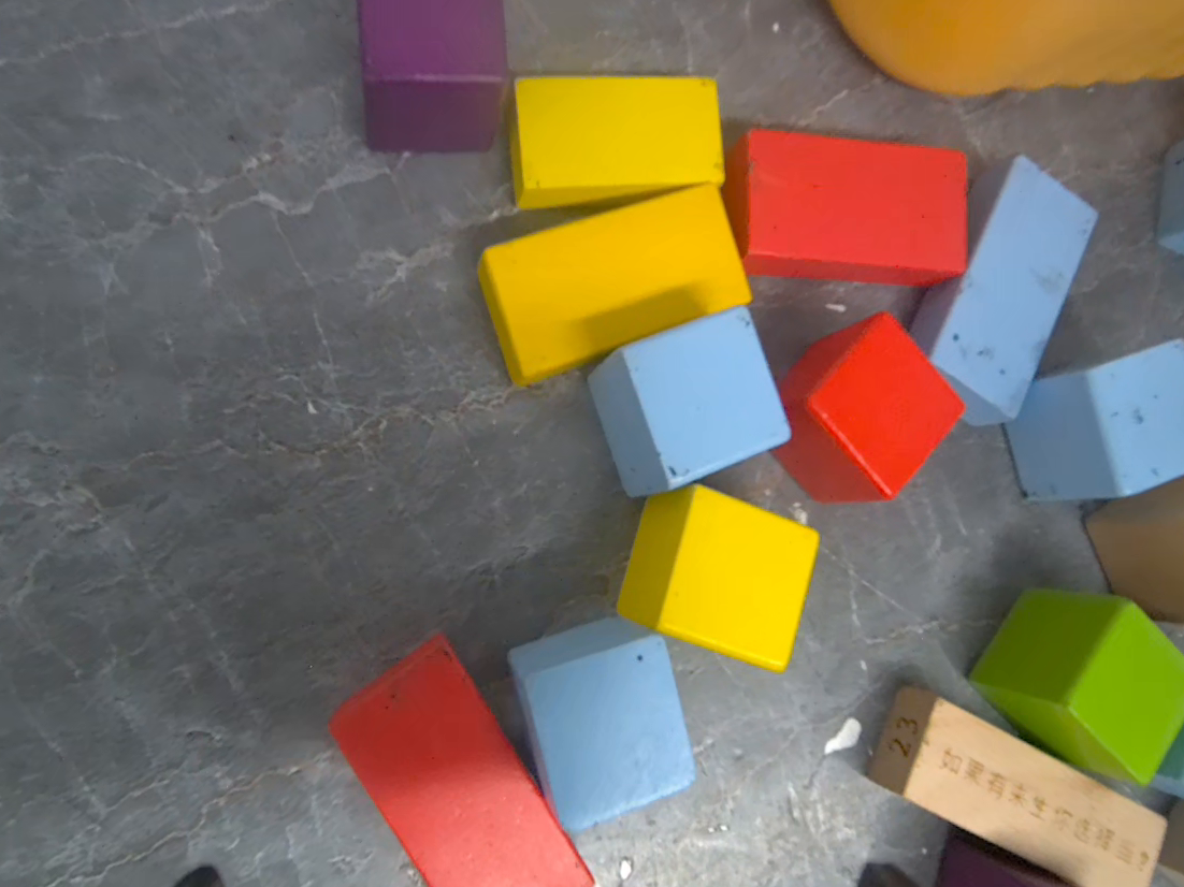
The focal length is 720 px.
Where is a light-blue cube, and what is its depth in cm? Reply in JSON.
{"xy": [607, 731], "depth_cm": 14.3}
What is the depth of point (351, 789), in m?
0.161
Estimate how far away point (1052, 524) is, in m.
0.200
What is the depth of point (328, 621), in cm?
16.2
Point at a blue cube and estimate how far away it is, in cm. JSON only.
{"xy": [1109, 432], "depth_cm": 17.1}
